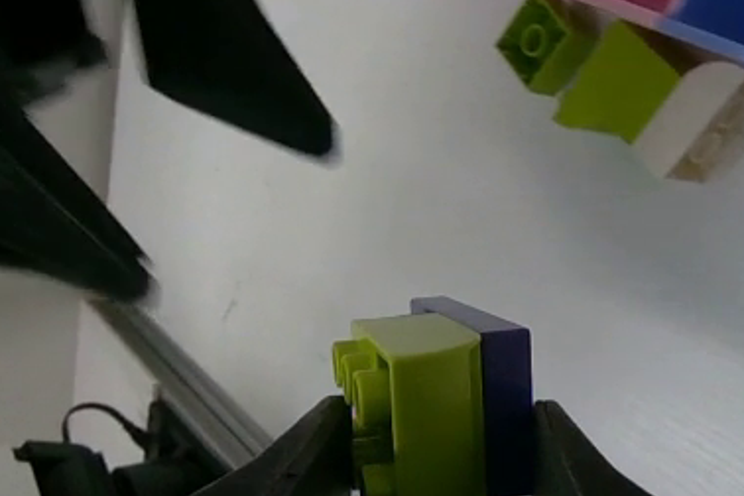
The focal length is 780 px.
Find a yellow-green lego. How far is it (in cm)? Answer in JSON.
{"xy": [408, 371], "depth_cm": 13.2}
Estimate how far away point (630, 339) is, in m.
0.331
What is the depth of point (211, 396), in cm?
61.9
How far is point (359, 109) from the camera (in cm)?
45.8
